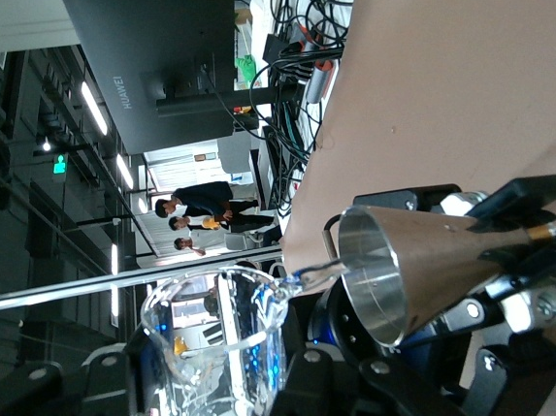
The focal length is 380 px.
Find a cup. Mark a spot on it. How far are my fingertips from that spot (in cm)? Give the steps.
Where the fingertips would meet: at (223, 321), depth ≈ 16.4 cm
Cup: at (212, 323), depth ≈ 15.3 cm
Forward = object depth - fingertip depth = 15.3 - 16.4 = -1.1 cm
Right of the fingertips ≈ -0.4 cm
Down from the fingertips ≈ -0.3 cm
Straight-line distance = sqrt(forward^2 + right^2 + down^2) = sqrt((-1.1)^2 + (-0.4)^2 + (-0.3)^2) = 1.2 cm
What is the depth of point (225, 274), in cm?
15.5
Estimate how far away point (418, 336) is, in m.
0.188
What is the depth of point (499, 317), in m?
0.156
